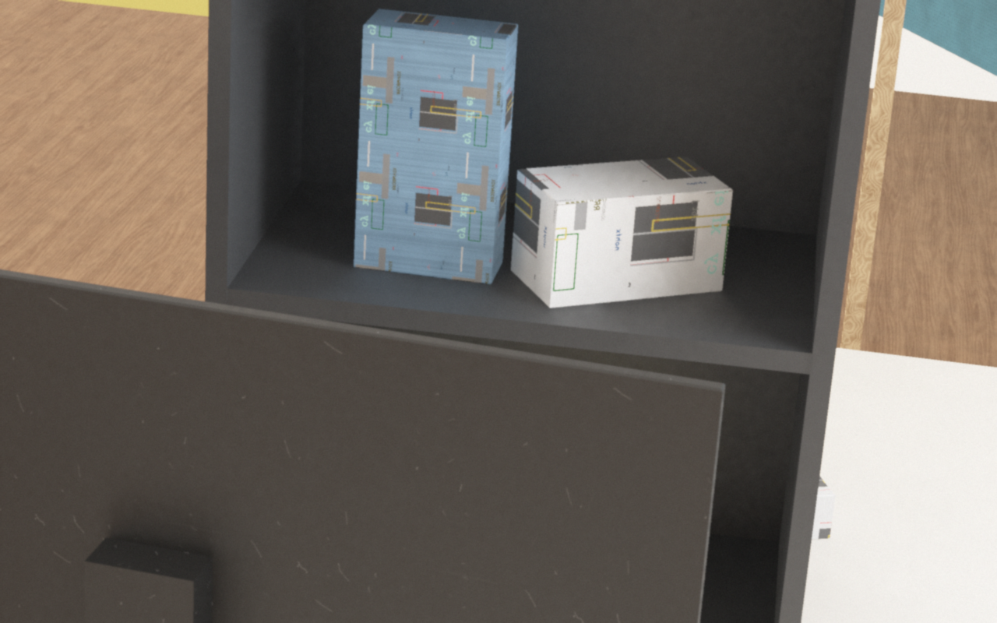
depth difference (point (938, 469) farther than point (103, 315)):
0.81 metres
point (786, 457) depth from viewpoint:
1.68 metres
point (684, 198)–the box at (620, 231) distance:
0.05 metres
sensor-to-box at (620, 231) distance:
1.45 metres
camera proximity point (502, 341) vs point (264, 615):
point (264, 615)
